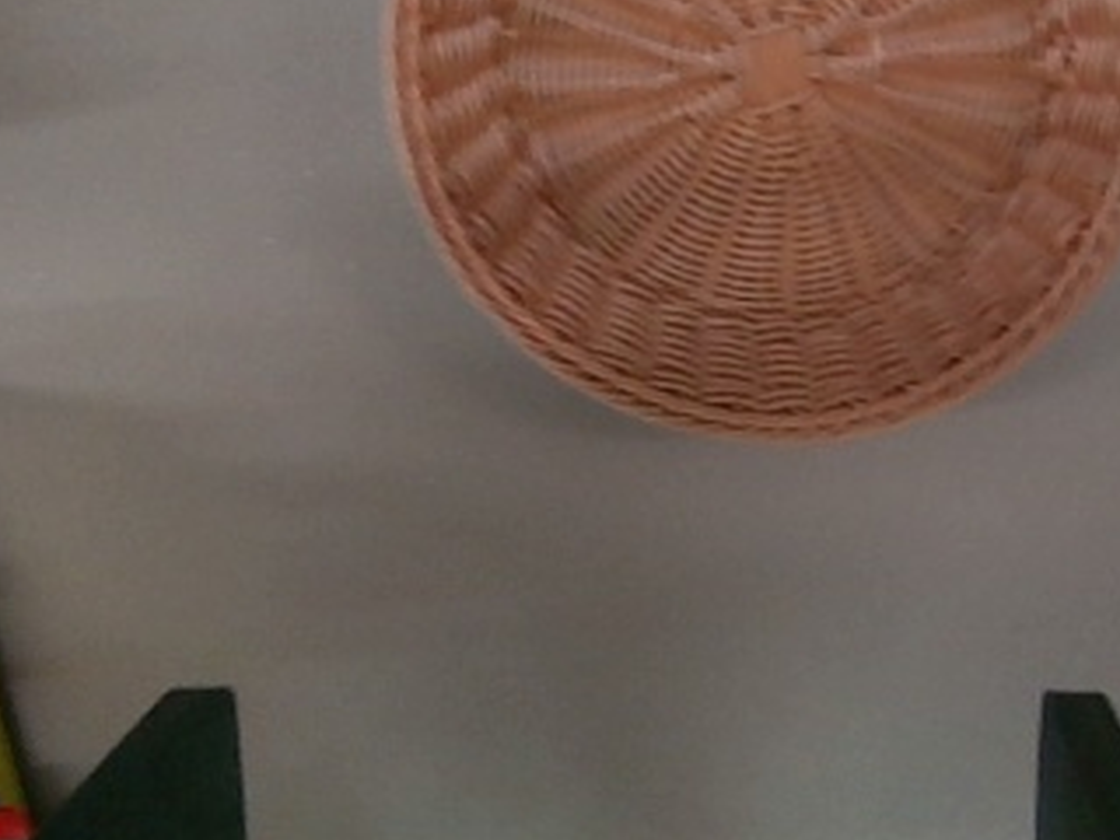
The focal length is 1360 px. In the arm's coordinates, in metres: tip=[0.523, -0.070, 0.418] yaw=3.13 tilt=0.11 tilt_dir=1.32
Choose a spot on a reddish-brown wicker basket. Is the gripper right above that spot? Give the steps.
Reddish-brown wicker basket: pixel (785, 12)
Spot straight below the gripper: (740, 143)
Error right in the image: about 0.019 m
Error up in the image: about 0.052 m
Image right, in the arm's axes = (cos(yaw), sin(yaw)) = (cos(3.13), sin(3.13)) = (-1.000, 0.012)
Image up, in the arm's axes = (-sin(yaw), cos(yaw)) = (-0.012, -1.000)
Move = error right * image right + error up * image up = 0.019 * (-1.000, 0.012) + 0.052 * (-0.012, -1.000) = (-0.020, -0.052) m
Goal = tip + move = (0.523, -0.070) + (-0.020, -0.052) = (0.503, -0.122) m
Length of the move = sqrt((-0.020)^2 + (-0.052)^2) = 0.056 m
Lined up (within 0.02 m)? 0.056 >= 0.02, so no
